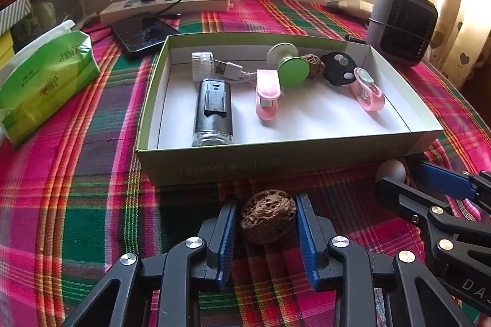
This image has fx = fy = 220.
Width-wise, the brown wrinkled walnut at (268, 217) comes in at 2.9 cm.
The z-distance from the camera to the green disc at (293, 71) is 19.5 cm.
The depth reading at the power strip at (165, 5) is 30.4 cm.
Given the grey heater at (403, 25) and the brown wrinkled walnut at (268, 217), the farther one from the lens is the grey heater.
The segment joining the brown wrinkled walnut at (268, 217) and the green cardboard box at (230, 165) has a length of 3.8 cm.
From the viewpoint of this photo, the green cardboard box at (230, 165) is 12.2 cm away.
